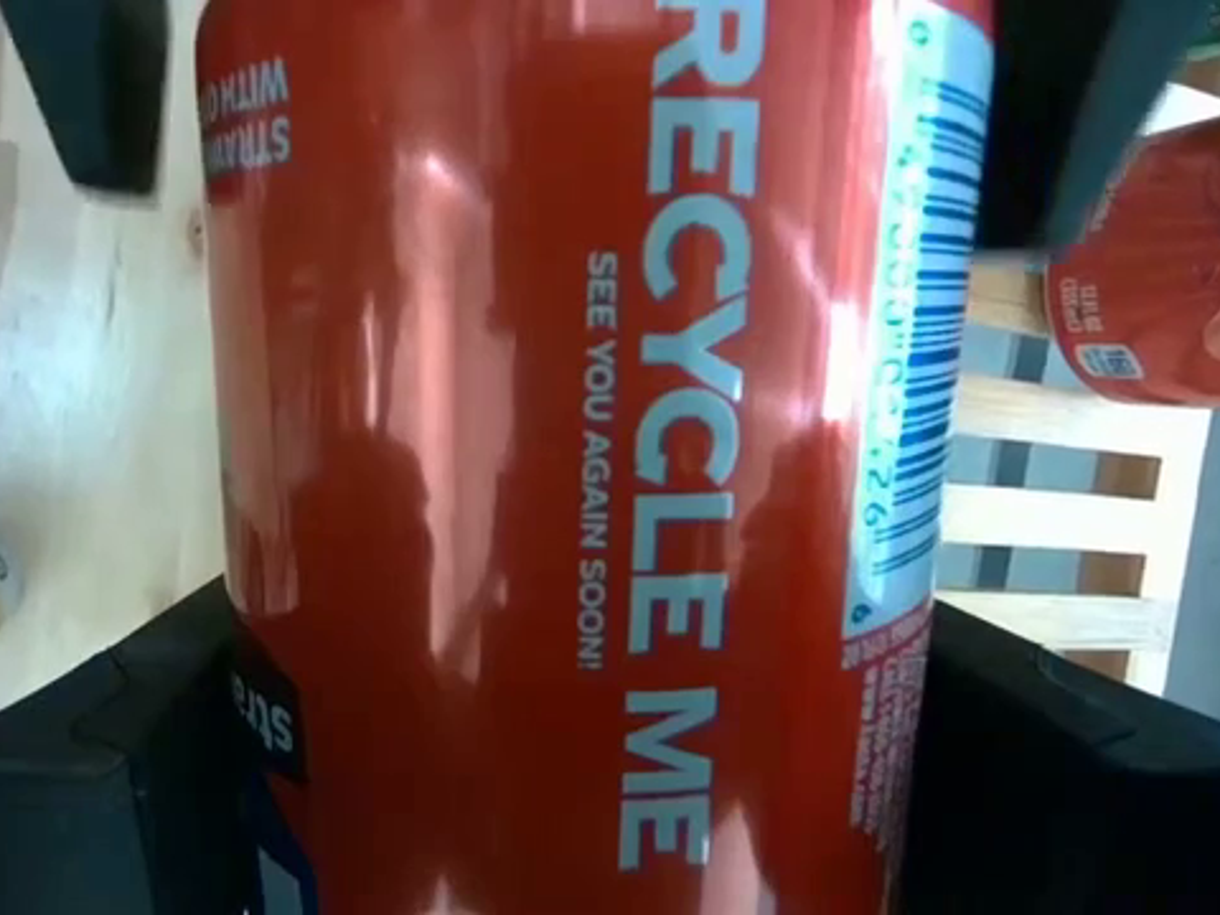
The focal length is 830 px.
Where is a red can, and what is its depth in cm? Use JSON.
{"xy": [593, 214], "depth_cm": 5.5}
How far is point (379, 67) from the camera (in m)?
0.055
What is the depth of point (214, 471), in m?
0.316
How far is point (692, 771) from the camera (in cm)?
6.0
